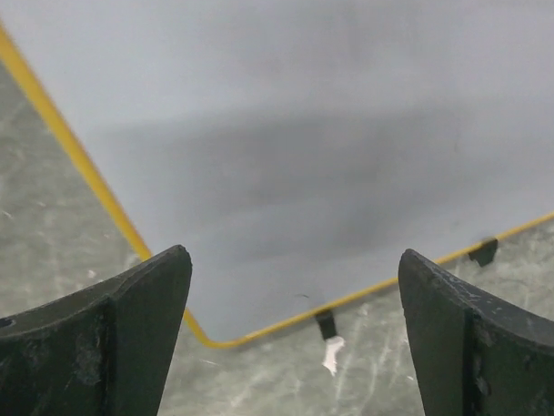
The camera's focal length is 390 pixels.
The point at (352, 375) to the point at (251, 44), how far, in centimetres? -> 28.9cm.
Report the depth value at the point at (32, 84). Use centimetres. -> 14.0cm.
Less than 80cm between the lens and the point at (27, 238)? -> Yes.
